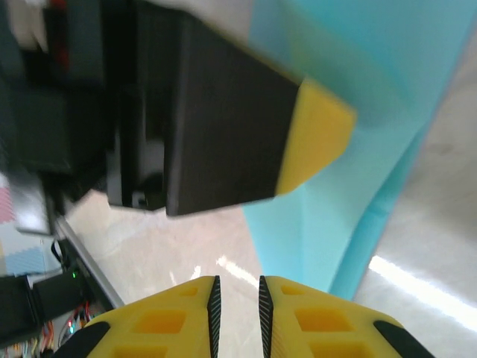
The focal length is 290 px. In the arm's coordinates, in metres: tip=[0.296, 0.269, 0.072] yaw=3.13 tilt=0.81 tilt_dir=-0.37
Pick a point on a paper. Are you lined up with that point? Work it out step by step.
Paper: at (335, 224)
Where the gripper would land if lowered vertically: (333, 235)
Gap right in the image: about 0.000 m
Gap up in the image: about 0.006 m
Image right, in the arm's axes = (cos(yaw), sin(yaw)) = (cos(3.13), sin(3.13)) = (-1.000, 0.012)
Image up, in the arm's axes = (-sin(yaw), cos(yaw)) = (-0.012, -1.000)
Move = gap right * image right + gap up * image up = 0.000 * (-1.000, 0.012) + 0.006 * (-0.012, -1.000) = (0.000, -0.006) m
Target = tip + move = (0.296, 0.269) + (0.000, -0.006) = (0.296, 0.263) m
Length of the move = sqrt(0.000^2 + (-0.006)^2) = 0.006 m
Lined up (within 0.02 m)? 0.006 < 0.02, so yes
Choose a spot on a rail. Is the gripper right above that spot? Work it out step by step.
Rail: at (91, 262)
Where the gripper would land if lowered vertically: (333, 235)
Gap right in the image: about -0.367 m
Gap up in the image: about -0.147 m
Image right, in the arm's axes = (cos(yaw), sin(yaw)) = (cos(3.13), sin(3.13)) = (-1.000, 0.012)
Image up, in the arm's axes = (-sin(yaw), cos(yaw)) = (-0.012, -1.000)
Move = gap right * image right + gap up * image up = -0.367 * (-1.000, 0.012) + (-0.147) * (-0.012, -1.000) = (0.369, 0.143) m
Target = tip + move = (0.296, 0.269) + (0.369, 0.143) = (0.665, 0.412) m
Length of the move = sqrt(0.369^2 + 0.143^2) = 0.396 m
Lined up (within 0.02 m)? 0.396 >= 0.02, so no
